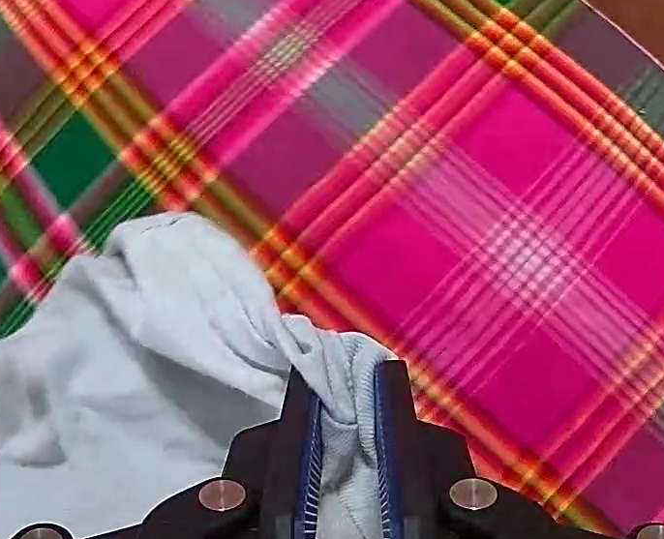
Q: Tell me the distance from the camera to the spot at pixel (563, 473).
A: About 8.9 inches
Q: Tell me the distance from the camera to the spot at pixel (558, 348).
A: About 9.2 inches
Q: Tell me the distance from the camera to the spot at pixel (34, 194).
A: About 10.6 inches
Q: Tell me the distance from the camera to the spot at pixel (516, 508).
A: About 3.0 inches
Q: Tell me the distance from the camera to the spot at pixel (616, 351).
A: About 9.1 inches
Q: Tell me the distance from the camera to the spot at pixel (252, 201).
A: About 10.1 inches
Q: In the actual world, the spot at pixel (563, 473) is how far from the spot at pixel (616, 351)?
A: About 2.2 inches
